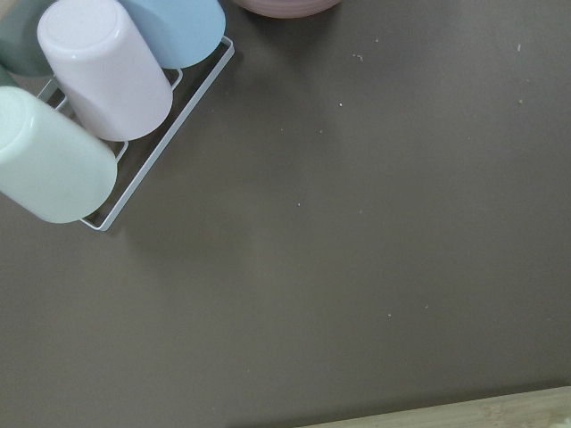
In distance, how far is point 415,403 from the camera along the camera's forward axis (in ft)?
1.222

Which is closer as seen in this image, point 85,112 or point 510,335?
point 85,112

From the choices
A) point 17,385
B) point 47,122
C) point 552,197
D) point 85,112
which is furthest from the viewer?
point 552,197

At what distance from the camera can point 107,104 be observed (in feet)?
0.916

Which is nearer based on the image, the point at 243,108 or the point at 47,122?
the point at 47,122

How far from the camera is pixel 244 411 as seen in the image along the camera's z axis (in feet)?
1.215

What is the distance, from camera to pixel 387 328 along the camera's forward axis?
382mm

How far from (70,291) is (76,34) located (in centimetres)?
23.8

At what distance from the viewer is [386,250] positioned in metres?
0.392

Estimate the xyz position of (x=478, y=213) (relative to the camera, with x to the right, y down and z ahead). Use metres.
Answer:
(0.185, -0.003, 0.398)

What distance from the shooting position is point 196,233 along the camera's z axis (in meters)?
0.393

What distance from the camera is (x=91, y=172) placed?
0.288 metres

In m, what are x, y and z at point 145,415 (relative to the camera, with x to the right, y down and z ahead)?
(-0.125, 0.177, 0.369)

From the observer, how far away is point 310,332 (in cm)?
38.0

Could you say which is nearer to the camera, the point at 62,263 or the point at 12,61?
the point at 12,61

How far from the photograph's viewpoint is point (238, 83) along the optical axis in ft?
1.358

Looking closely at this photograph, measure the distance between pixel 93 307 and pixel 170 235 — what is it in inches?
3.75

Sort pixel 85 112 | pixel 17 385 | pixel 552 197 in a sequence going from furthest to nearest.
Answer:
pixel 552 197 → pixel 17 385 → pixel 85 112

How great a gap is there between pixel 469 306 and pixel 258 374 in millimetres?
205

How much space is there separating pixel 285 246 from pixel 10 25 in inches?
10.50

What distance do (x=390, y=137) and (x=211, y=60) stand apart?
0.193 m

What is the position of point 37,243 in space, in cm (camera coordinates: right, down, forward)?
(-23.3, 2.6, 39.0)

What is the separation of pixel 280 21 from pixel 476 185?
256 mm
